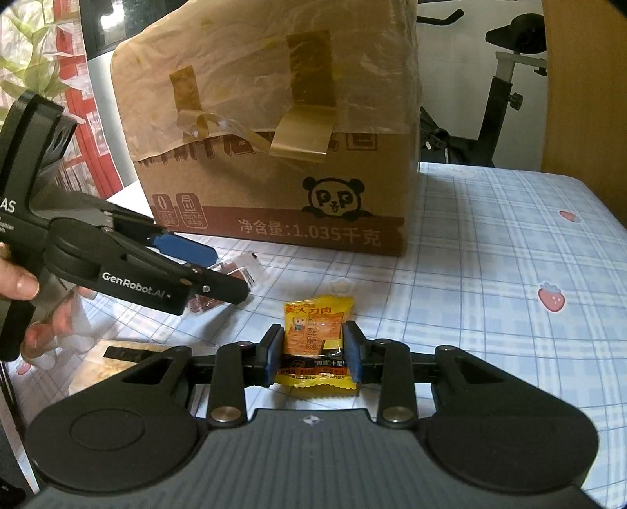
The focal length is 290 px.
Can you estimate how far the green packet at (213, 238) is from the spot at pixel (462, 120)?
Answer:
There isn't a green packet in this view.
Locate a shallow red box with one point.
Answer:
I don't see a shallow red box.
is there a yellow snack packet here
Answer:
Yep.
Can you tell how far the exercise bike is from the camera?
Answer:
Roughly 59.0 cm.
